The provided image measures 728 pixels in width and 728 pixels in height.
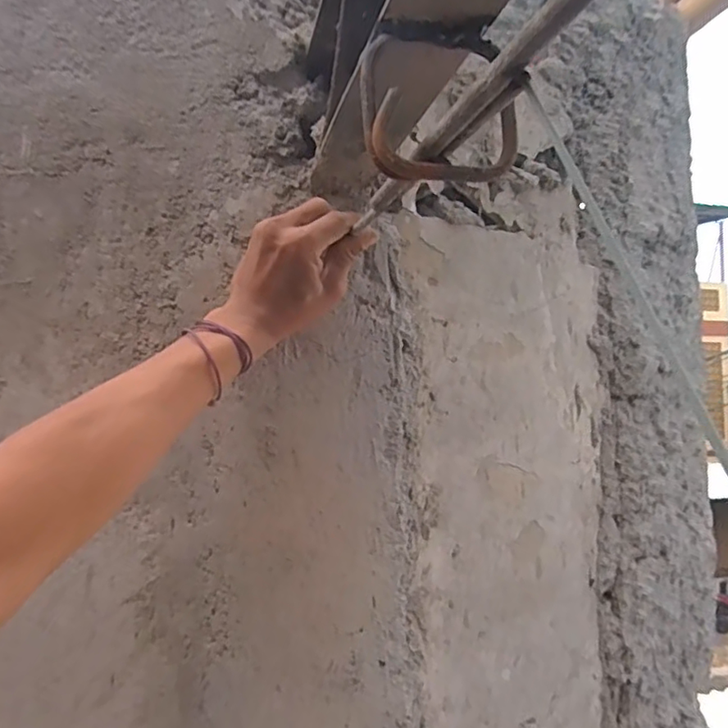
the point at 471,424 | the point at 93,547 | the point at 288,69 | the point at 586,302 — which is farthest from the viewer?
the point at 586,302

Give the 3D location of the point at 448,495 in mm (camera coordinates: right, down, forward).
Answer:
(79, 124, 546)

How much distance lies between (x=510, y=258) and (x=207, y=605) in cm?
43.9

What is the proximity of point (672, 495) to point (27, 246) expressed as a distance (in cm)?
78.1

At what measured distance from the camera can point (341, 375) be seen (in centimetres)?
49.7

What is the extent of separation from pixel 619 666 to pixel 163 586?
546 mm

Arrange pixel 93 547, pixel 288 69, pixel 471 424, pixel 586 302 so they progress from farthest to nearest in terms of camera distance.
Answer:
pixel 586 302 → pixel 471 424 → pixel 288 69 → pixel 93 547

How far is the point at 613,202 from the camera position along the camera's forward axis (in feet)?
2.35

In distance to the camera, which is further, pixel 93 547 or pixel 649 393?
pixel 649 393

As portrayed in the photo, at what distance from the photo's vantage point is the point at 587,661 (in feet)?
2.16

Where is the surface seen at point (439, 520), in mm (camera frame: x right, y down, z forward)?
(71, 146, 537)

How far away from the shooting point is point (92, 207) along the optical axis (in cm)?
45.5

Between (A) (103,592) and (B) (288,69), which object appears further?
(B) (288,69)

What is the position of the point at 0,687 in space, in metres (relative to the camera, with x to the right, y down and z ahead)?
(-0.265, 0.235, 0.420)

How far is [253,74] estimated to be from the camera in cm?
49.1

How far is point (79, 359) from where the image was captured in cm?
44.7

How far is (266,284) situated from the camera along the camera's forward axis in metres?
0.42

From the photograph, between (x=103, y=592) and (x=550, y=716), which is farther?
(x=550, y=716)

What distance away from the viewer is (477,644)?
555 mm

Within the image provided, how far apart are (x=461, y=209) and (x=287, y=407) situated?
264mm

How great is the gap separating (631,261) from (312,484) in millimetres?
512

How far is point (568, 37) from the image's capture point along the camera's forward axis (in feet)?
2.33

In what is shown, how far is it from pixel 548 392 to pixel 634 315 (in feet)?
0.63
